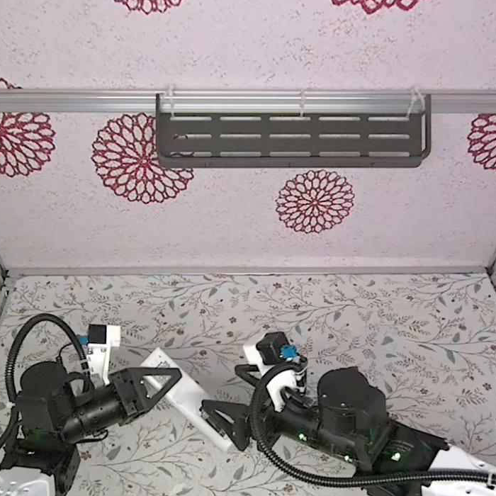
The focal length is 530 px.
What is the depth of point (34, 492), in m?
0.580
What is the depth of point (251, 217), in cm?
117.7
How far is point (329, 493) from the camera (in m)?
0.901
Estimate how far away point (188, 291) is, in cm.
120.1
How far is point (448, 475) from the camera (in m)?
0.530
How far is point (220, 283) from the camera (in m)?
1.222
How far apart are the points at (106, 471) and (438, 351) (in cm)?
70.2
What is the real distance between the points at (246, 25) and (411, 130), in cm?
34.4
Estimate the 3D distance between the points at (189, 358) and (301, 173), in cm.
44.7
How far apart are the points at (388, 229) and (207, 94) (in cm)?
51.9
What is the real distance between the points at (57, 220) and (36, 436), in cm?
64.5
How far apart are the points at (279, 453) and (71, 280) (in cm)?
62.9
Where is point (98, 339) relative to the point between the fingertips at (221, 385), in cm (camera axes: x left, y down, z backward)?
17.5, -6.2, -3.0
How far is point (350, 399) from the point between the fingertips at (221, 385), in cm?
21.7
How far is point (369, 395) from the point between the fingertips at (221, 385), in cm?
23.0
